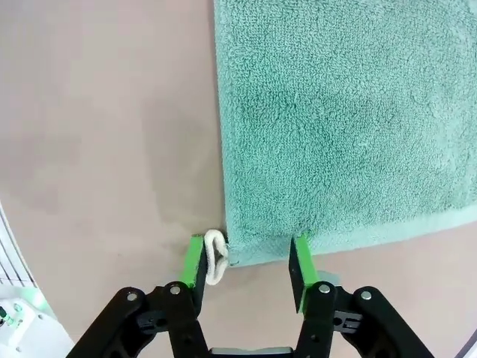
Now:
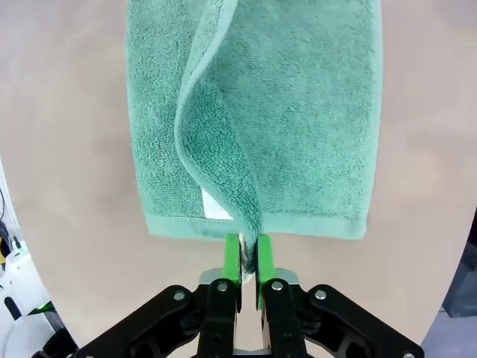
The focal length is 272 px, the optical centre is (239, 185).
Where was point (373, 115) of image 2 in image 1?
out of view
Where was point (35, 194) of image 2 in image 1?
[128, 248]
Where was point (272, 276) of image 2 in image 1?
on the gripper
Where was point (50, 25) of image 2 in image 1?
out of view
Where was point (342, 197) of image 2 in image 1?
out of view
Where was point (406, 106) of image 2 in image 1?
out of view
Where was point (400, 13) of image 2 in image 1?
out of view
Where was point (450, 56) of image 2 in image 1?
out of view
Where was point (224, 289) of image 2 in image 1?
on the gripper
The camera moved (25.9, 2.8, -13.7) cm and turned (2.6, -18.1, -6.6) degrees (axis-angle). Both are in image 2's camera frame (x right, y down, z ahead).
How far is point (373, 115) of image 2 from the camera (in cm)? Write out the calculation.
Same point in image 1: out of view, so can't triangulate
Depth ≈ 17.8 cm
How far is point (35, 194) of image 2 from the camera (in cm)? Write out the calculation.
Same point in image 1: (128, 248)
Lens distortion: too large to triangulate
Depth ≈ 30.0 cm
